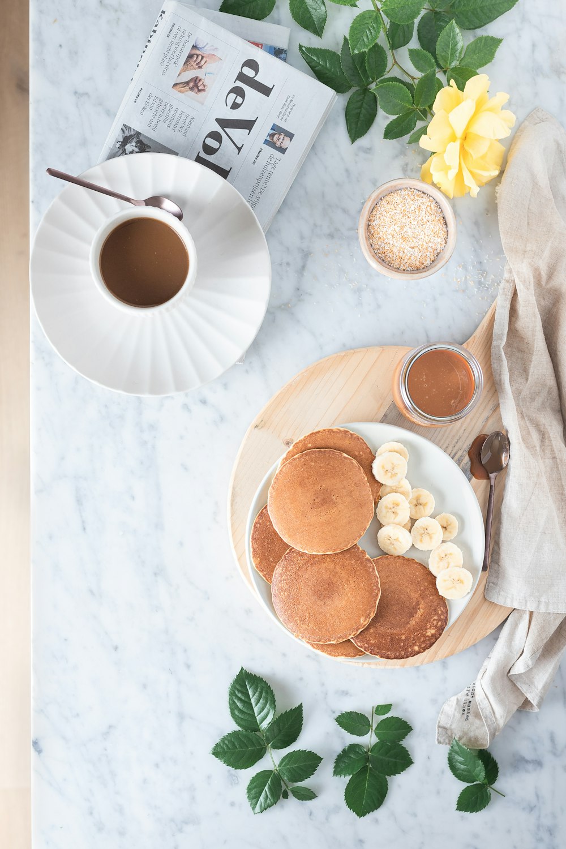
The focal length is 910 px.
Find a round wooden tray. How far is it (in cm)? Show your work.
Position in the image: (358, 403)
Edge pixels: (299, 373), (506, 614)
Apparent span = sqrt((506 - 299)**2 + (614 - 373)**2) = 318 px
Actual span ~ 28.8 cm
Distance = focal length * actual span / apparent span = 910 * 28.8 / 318 = 82.4 cm
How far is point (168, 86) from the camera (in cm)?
80.6
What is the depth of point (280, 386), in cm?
85.1
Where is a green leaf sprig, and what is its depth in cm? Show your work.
Position in the image: (263, 742)
Edge pixels: (239, 670), (287, 798)
Apparent span = sqrt((287 - 239)**2 + (798 - 670)**2) = 137 px
Actual span ~ 12.7 cm
Distance = focal length * actual span / apparent span = 910 * 12.7 / 137 = 84.4 cm
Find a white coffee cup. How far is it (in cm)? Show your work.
Position in the image: (131, 217)
Edge pixels: (115, 215), (174, 307)
Apparent span = sqrt((174 - 115)**2 + (307 - 215)**2) = 109 px
Actual span ~ 8.8 cm
Distance = focal length * actual span / apparent span = 910 * 8.8 / 109 = 73.5 cm
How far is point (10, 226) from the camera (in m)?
1.058
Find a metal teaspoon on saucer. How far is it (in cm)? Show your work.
Position in the image: (120, 197)
Edge pixels: (47, 171), (181, 212)
Apparent span = sqrt((181 - 47)**2 + (212 - 171)**2) = 140 px
Actual span ~ 11.7 cm
Distance = focal length * actual span / apparent span = 910 * 11.7 / 140 = 76.0 cm
